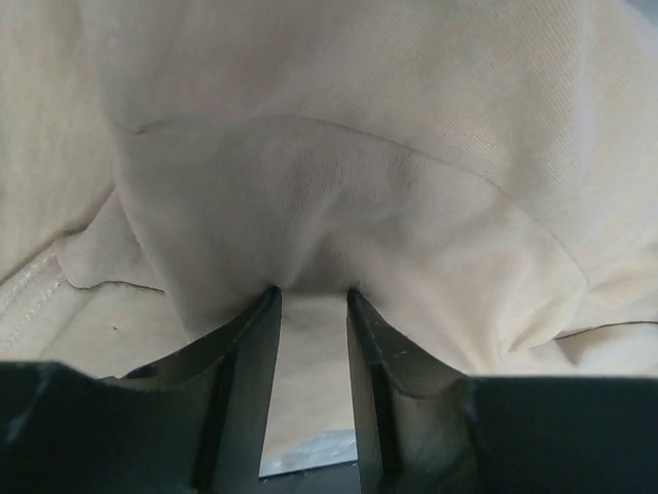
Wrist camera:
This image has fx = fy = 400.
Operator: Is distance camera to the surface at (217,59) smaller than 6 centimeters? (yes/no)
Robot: no
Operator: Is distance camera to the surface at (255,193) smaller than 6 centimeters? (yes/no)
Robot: no
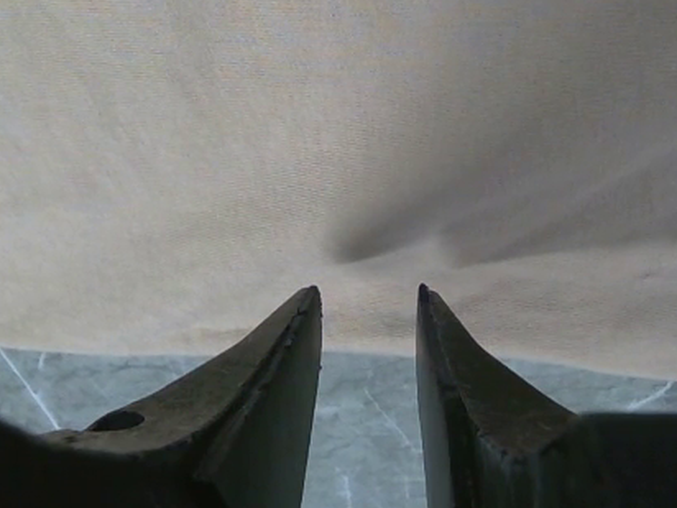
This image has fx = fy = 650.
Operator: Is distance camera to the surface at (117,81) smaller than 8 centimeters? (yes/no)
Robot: no
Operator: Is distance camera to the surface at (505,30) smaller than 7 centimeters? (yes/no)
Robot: no
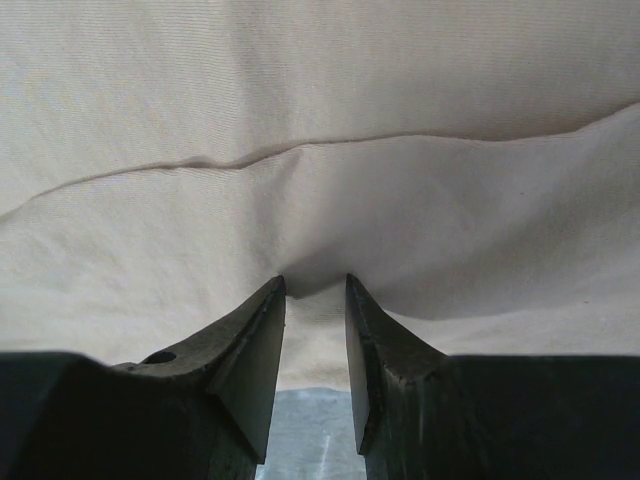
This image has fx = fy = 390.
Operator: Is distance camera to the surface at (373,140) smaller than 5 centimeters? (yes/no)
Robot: no
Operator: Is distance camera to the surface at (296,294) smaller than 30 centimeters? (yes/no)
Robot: yes
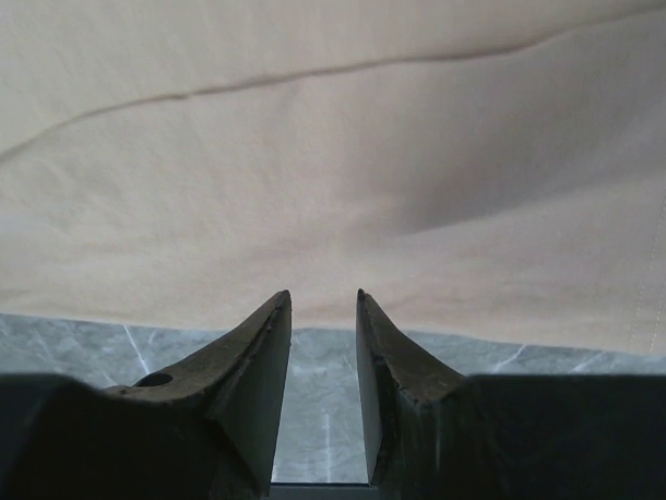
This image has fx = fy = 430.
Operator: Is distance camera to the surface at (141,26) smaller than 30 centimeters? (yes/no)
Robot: yes
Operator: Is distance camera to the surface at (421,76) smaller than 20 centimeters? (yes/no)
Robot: yes
